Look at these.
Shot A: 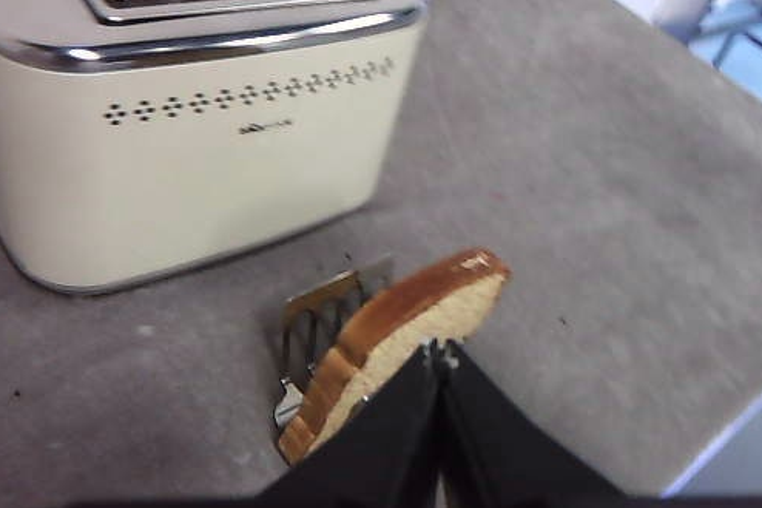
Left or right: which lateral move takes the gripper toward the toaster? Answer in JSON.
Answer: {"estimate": "left"}
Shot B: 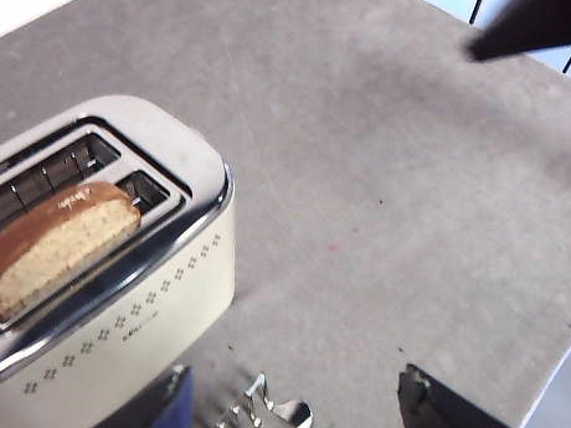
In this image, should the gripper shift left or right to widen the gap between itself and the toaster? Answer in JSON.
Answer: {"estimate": "right"}
